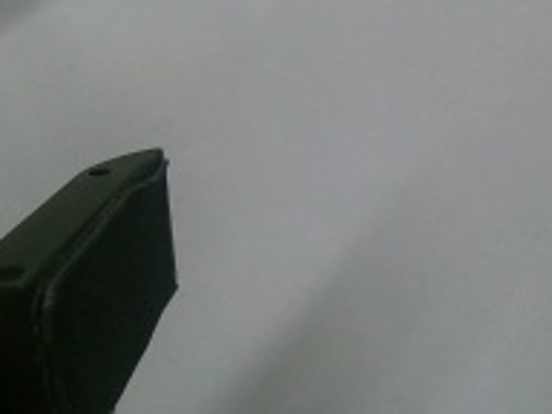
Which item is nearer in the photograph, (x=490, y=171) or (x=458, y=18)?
(x=490, y=171)

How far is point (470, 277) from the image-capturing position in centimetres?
16.4

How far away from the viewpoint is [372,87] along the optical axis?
196 mm

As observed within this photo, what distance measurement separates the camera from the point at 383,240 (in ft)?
0.55

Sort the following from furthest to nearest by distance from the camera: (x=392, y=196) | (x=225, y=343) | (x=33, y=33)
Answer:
(x=33, y=33) > (x=392, y=196) > (x=225, y=343)

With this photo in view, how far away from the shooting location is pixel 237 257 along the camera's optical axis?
165 mm

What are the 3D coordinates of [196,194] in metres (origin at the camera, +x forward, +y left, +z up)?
(0.174, 0.021, 0.004)

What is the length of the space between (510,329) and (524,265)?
20mm

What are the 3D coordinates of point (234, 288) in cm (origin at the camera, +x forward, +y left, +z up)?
(16.0, 1.0, -2.0)

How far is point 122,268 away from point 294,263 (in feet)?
0.28

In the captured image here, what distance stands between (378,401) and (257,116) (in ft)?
0.29

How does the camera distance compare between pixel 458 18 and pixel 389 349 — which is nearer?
pixel 389 349

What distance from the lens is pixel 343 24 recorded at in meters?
0.21

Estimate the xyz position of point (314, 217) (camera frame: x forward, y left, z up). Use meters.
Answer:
(0.172, -0.011, -0.003)

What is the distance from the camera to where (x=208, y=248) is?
0.543 ft

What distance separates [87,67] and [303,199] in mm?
78

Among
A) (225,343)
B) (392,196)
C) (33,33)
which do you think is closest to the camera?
(225,343)

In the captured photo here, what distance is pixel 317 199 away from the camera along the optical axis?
175 mm

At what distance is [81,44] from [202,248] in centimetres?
8.1

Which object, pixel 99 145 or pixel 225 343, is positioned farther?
pixel 99 145

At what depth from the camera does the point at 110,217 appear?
0.269ft

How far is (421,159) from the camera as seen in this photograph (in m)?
0.18

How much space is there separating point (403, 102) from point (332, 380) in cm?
9.1
